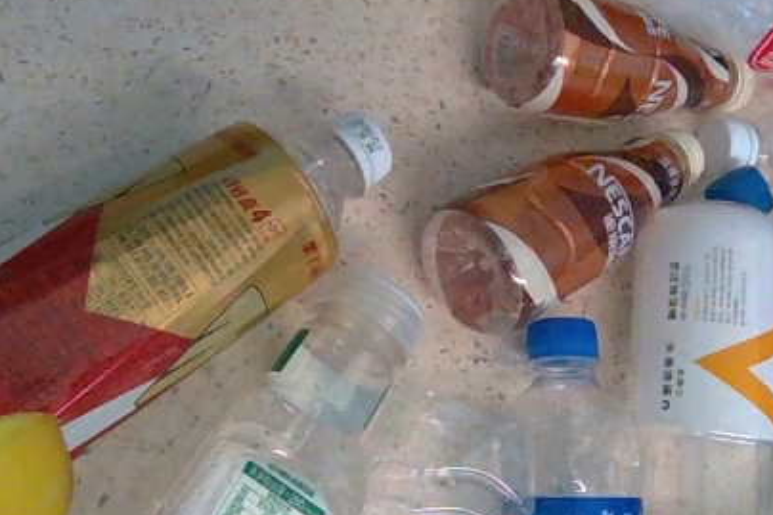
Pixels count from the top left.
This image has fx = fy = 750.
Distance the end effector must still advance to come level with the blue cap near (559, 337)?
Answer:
18.4 centimetres or so.
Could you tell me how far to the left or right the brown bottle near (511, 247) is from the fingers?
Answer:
2.8 centimetres to the right, more or less.
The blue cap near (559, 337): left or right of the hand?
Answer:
Should be right.
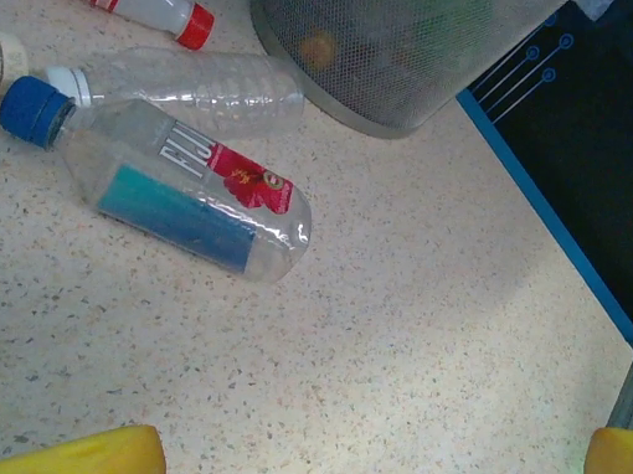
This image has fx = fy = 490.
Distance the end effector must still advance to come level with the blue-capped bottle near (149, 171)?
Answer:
16.9 centimetres or so.
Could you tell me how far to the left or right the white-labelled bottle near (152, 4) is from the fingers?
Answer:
15.7 centimetres to the left, more or less.
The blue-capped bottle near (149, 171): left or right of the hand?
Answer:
Should be left.
